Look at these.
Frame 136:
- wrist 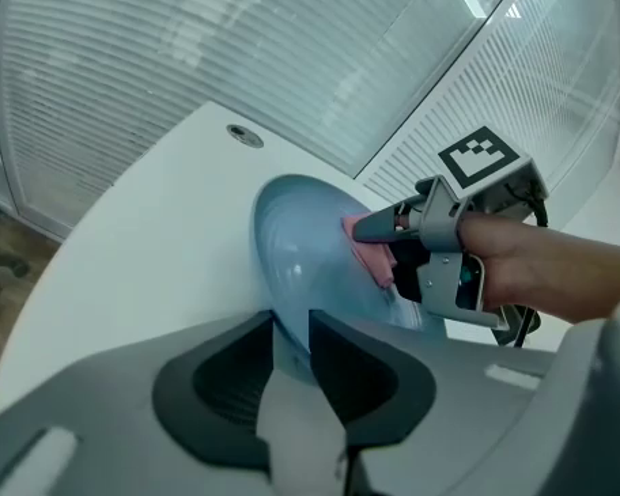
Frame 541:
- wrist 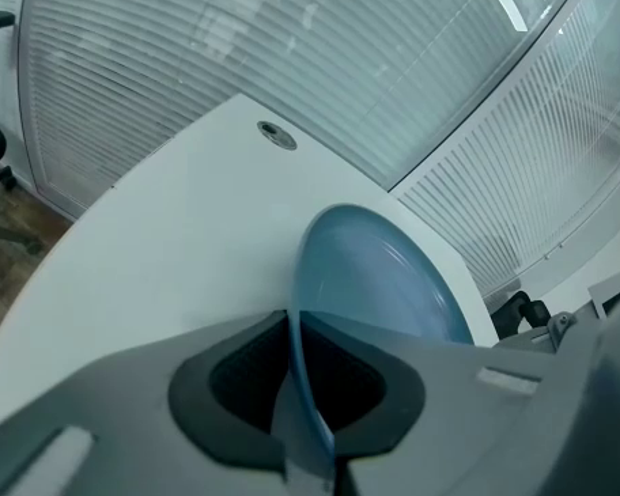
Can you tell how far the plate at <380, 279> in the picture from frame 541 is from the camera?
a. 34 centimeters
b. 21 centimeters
b. 21 centimeters
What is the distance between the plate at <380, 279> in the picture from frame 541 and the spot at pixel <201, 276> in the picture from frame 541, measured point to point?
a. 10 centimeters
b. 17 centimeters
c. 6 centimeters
b. 17 centimeters
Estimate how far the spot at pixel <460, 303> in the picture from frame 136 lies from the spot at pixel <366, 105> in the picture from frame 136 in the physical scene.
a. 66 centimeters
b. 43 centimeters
b. 43 centimeters
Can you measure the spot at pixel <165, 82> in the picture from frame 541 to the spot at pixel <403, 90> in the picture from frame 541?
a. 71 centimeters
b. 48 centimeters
b. 48 centimeters
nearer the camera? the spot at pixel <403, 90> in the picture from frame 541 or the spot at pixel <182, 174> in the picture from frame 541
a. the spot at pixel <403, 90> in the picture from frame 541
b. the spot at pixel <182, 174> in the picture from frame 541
b. the spot at pixel <182, 174> in the picture from frame 541
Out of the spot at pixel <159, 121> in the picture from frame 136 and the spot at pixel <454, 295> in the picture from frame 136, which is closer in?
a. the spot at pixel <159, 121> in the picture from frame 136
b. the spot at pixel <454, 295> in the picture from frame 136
b. the spot at pixel <454, 295> in the picture from frame 136
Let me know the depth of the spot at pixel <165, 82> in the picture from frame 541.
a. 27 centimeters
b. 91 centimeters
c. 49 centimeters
a. 27 centimeters
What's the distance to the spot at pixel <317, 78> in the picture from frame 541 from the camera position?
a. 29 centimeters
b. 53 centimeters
a. 29 centimeters
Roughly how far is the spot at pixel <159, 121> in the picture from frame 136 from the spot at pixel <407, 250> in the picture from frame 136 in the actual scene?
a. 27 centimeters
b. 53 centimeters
b. 53 centimeters
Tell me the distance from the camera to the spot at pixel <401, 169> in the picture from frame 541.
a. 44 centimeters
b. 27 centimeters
a. 44 centimeters
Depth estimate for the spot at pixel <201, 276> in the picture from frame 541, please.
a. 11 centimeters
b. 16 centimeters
a. 11 centimeters
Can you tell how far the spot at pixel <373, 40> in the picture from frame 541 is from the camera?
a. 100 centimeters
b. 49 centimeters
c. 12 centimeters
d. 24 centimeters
d. 24 centimeters
